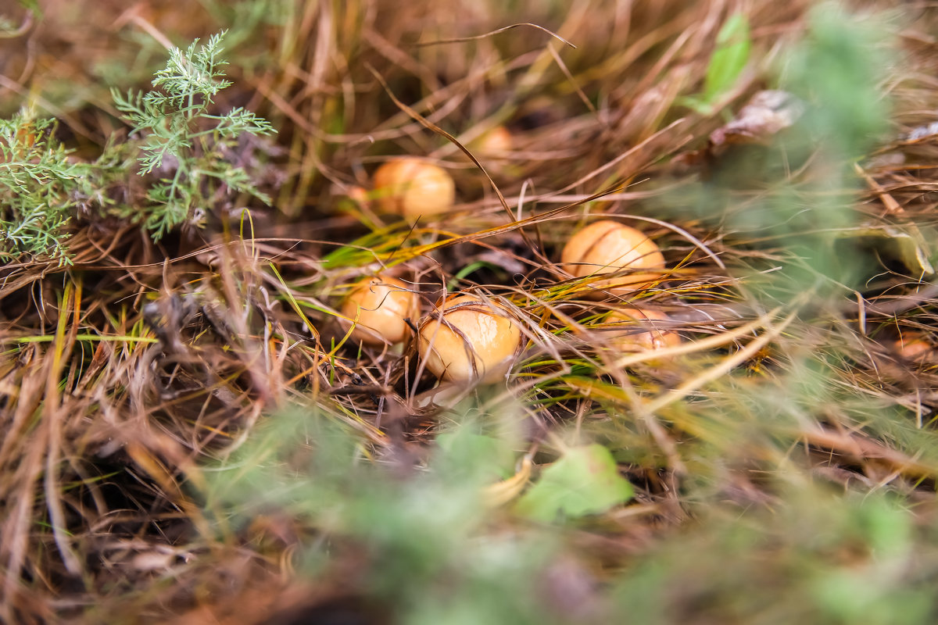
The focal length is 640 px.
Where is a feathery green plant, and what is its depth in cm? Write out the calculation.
Position in the image: (188, 137)
Endpoints: (184, 221), (196, 39)
Size in pixels = sqrt((196 - 184)^2 + (221 - 39)^2) = 182 px
Actual size: about 6.3 cm
Distance from the camera = focal length * actual size / size in pixels = 640 * 6.3 / 182 = 22.2 cm
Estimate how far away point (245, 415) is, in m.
0.193
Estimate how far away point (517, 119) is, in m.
0.316
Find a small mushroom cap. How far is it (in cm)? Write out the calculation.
Position in the image: (613, 256)
Endpoints: (563, 247), (664, 266)
Size in pixels = sqrt((664 - 563)^2 + (266 - 247)^2) = 103 px
Actual size: about 3.6 cm
Distance from the camera = focal length * actual size / size in pixels = 640 * 3.6 / 103 = 22.4 cm
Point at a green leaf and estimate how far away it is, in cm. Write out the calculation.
Position in the image: (577, 487)
Endpoints: (517, 508), (618, 471)
Size in pixels = sqrt((618 - 517)^2 + (508 - 471)^2) = 108 px
Actual size: about 2.9 cm
Distance from the camera = focal length * actual size / size in pixels = 640 * 2.9 / 108 = 17.2 cm
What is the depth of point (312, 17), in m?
0.285
